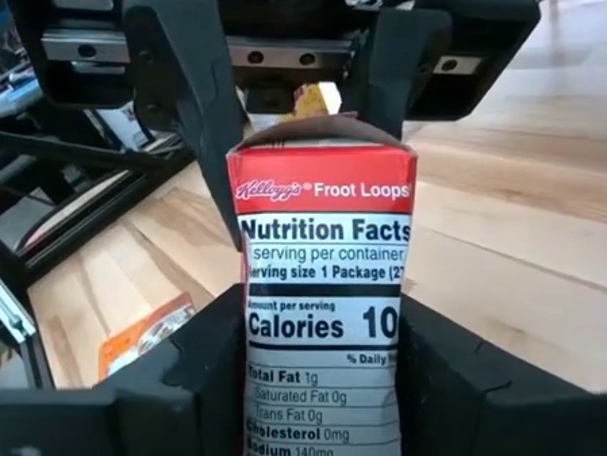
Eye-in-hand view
**Tell me if the spot at (581, 317) is beyond 30 cm from the camera. Write 1 for yes and 0 for no.**
0

**How far off is the nutrition panel at (322, 280) from whoever took this picture? Answer in cm.**
8.5

**Tell me the distance between the camera and the spot at (277, 26). Answer in cm.**
16.4

**I'm wondering how far the spot at (346, 237) is from the nutrition panel at (322, 280). Answer in cm.**
1.0

